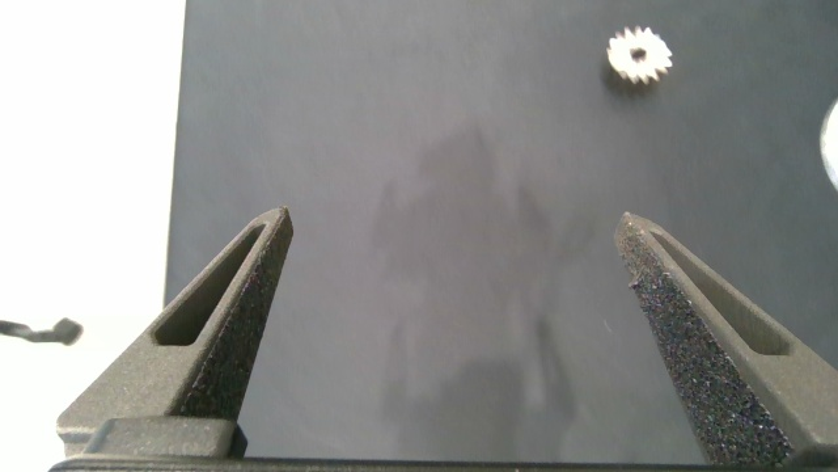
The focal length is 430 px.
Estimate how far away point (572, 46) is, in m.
0.35
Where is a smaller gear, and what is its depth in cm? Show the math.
Pixel: (638, 51)
Opposite edges: (617, 33), (659, 76)
Size in the image = √((659 - 617)² + (76 - 33)²) = 60 px
Real size ≈ 4.5 cm
Depth = focal length × real size / size in the image = 430 × 4.5 / 60 = 32.2 cm
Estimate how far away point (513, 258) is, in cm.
31.7
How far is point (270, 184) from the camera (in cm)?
36.2
